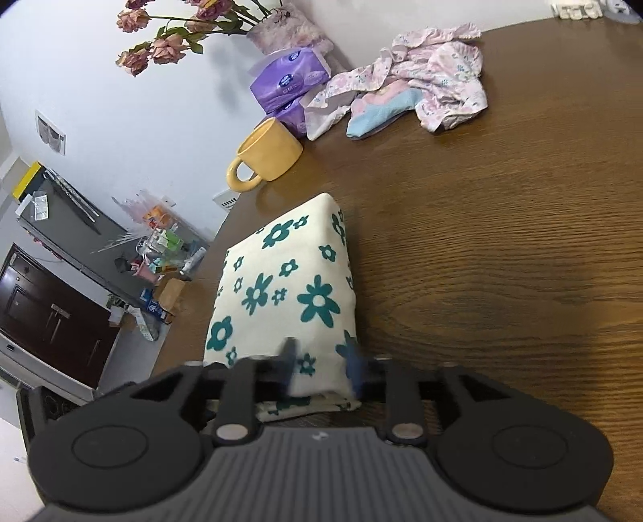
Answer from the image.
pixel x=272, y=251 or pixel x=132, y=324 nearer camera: Pixel x=272, y=251.
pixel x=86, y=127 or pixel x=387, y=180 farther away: Pixel x=86, y=127.
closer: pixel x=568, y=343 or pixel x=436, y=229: Pixel x=568, y=343.
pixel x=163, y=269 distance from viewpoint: 185.3 cm.
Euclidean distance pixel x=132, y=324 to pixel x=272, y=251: 370.3 cm.
